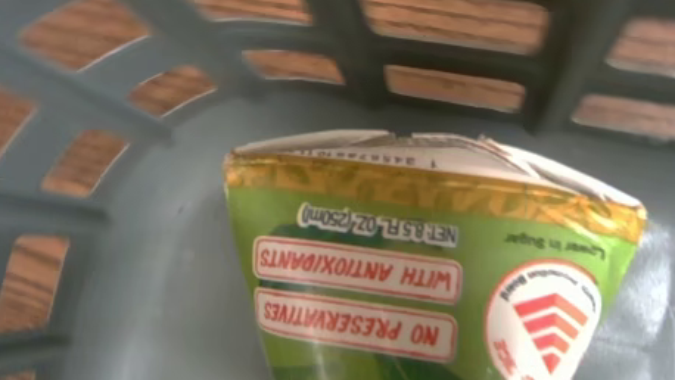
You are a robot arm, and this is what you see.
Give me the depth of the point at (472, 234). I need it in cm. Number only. 6.0
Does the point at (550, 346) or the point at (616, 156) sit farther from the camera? point at (616, 156)
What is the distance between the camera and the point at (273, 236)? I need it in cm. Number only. 6.6
